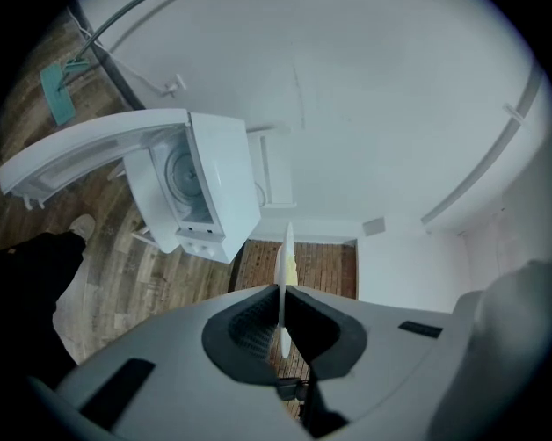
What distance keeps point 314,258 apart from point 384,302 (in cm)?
85.9

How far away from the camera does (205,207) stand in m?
0.52

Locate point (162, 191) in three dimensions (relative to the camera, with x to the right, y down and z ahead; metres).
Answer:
(-0.417, -0.105, 0.393)

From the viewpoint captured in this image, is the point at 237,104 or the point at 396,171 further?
the point at 396,171

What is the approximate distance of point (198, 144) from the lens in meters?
0.27

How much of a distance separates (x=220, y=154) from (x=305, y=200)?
83.2 cm

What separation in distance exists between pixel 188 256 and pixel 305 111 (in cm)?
126.5

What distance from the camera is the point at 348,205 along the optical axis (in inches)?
40.12

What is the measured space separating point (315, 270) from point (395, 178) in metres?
1.14

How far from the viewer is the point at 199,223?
16.59 inches

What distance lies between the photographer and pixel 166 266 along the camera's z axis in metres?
0.77

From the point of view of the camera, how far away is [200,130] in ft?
0.87

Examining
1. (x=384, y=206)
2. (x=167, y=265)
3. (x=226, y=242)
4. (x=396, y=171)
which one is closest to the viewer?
(x=226, y=242)

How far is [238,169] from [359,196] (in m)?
0.89

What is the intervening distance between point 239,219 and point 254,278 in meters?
1.23

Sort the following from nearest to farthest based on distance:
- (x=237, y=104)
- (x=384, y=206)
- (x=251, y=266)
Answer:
(x=237, y=104) → (x=384, y=206) → (x=251, y=266)

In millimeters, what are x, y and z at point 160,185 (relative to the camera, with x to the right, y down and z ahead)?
(-418, -126, 382)

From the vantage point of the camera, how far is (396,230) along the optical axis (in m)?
1.02

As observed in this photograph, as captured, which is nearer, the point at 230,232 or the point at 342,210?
the point at 230,232

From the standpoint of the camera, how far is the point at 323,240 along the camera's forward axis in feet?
4.66

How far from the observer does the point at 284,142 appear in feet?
1.69

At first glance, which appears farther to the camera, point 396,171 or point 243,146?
point 396,171

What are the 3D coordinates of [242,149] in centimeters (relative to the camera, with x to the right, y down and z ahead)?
(-12.6, -26.4, 45.1)
